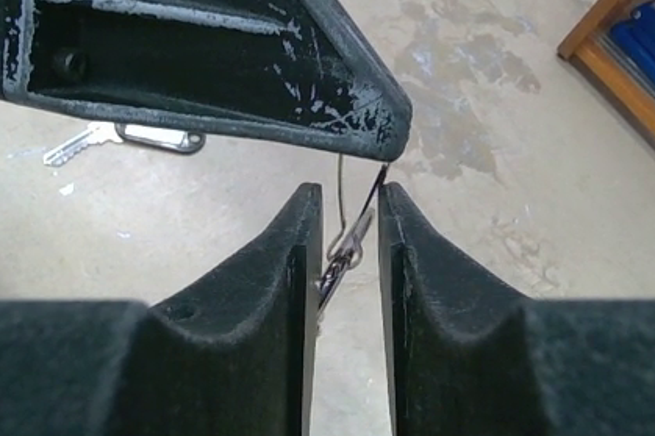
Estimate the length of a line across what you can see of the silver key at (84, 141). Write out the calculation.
Real span ≈ 3.7 cm
Endpoints: (45, 157), (114, 129)
Span in the image = √((114 − 45)² + (157 − 129)²) = 74 px
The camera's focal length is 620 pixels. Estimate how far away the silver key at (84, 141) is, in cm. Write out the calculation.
Depth = focal length × real span ÷ span in the image = 620 × 3.7 ÷ 74 = 31.0 cm
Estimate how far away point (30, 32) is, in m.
0.120
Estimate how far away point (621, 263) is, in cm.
38.0
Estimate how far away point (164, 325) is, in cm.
4.1
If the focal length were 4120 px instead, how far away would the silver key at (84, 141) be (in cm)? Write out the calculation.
Depth = focal length × real span ÷ span in the image = 4120 × 3.7 ÷ 74 = 206.0 cm
